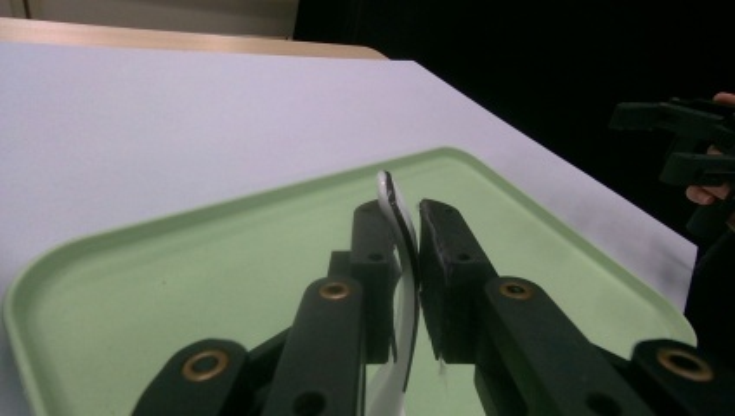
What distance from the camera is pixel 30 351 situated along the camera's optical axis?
0.459 feet

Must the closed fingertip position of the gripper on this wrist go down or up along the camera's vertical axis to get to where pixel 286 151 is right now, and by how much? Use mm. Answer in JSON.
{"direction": "up", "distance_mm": 54}

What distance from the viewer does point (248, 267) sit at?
208 millimetres

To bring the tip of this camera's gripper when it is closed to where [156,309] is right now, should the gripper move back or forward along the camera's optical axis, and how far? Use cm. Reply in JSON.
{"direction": "forward", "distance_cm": 5.9}

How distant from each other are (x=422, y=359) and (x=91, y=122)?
0.866 ft

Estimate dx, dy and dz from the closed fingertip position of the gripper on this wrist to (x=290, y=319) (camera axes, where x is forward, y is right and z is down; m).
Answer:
(0.080, -0.050, 0.050)

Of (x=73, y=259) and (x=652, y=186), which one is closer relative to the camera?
(x=73, y=259)

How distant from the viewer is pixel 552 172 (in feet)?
1.59

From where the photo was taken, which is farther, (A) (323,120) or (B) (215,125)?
(A) (323,120)

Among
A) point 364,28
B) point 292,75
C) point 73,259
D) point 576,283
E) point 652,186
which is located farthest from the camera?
point 364,28

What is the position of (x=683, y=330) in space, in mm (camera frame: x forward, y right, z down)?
(299, 253, 98)

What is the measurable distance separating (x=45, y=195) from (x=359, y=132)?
0.835 ft

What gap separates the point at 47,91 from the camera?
0.859 ft

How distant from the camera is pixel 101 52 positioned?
12.79 inches

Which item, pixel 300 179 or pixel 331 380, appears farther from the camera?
pixel 300 179

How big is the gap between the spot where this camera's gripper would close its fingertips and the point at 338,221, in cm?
15.3

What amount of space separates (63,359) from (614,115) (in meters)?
0.44

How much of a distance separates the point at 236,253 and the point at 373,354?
153 mm

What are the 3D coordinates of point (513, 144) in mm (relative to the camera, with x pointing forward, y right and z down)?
(514, 200, -87)

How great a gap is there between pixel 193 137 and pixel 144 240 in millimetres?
111

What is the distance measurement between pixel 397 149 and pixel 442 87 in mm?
266

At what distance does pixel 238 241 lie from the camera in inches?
8.61

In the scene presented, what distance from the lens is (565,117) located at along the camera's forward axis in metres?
1.06

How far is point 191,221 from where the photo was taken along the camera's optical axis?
0.21 metres

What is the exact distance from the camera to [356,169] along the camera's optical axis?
30.4 cm

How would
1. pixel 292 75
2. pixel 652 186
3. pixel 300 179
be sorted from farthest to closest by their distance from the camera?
1. pixel 652 186
2. pixel 292 75
3. pixel 300 179

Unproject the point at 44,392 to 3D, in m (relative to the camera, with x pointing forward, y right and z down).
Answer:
(0.131, -0.114, 0.065)
